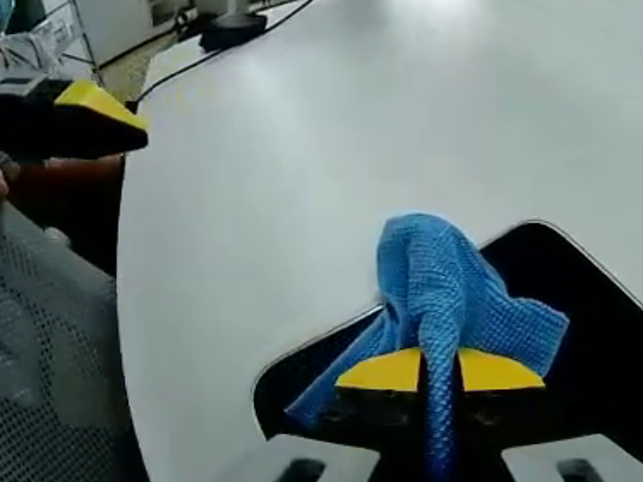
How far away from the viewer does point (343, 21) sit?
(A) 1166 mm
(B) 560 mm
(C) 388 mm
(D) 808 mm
C

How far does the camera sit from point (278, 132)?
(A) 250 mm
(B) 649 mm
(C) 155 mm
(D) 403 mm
A

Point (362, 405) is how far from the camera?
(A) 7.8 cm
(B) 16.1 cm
A

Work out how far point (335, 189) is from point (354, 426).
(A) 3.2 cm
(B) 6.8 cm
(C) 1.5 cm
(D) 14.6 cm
D

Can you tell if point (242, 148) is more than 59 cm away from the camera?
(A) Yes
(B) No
B

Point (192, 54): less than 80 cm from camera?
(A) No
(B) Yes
B

